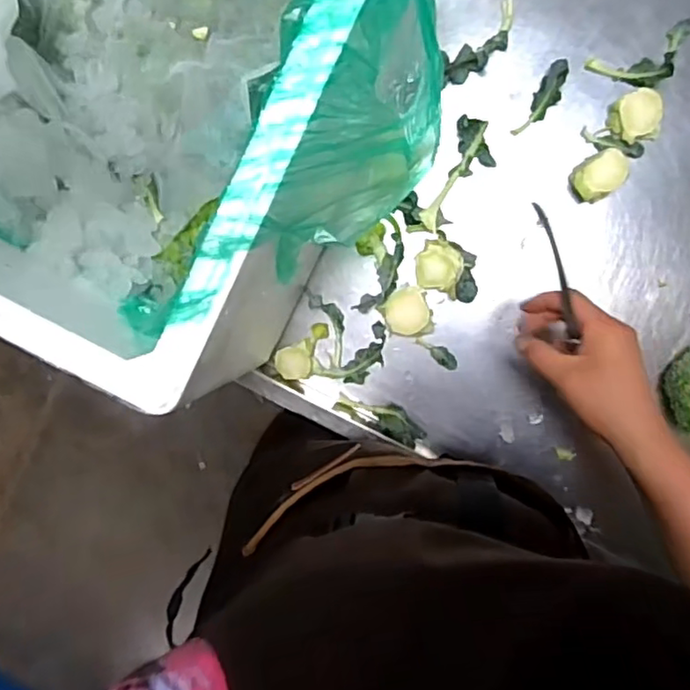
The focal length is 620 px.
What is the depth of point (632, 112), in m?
0.609
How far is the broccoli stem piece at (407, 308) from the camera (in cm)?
66.3
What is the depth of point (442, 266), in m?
0.635
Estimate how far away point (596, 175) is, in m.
0.609
